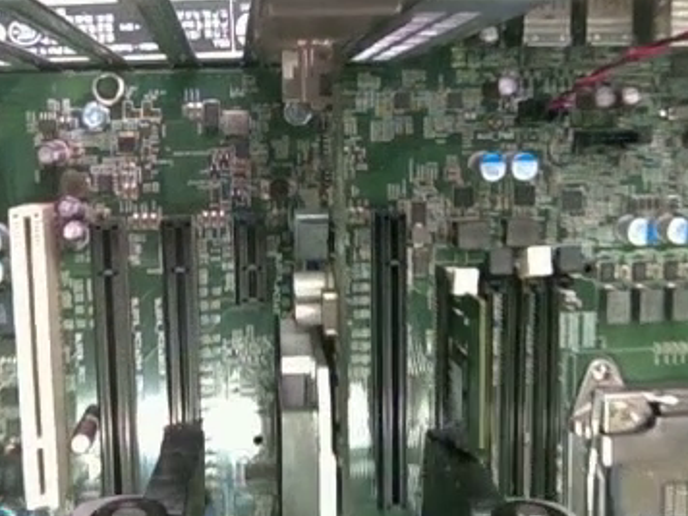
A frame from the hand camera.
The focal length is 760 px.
Report the depth value at the green motherboard at x=630, y=124. (in centimetres) A rough figure will do. Digits only. 23
depth check: the point at x=571, y=437 vs the point at x=22, y=346, which is farther point at x=571, y=437
Which has the lower depth value, the point at x=62, y=14 or the point at x=97, y=209? point at x=62, y=14
How far off is the point at x=116, y=8 from whoever took this picture? (in centimetres) A rough figure will do. Digits only. 12
I'd like the distance from the camera to the point at x=33, y=468. (in centimetres) A rough figure will do. Digits only. 21
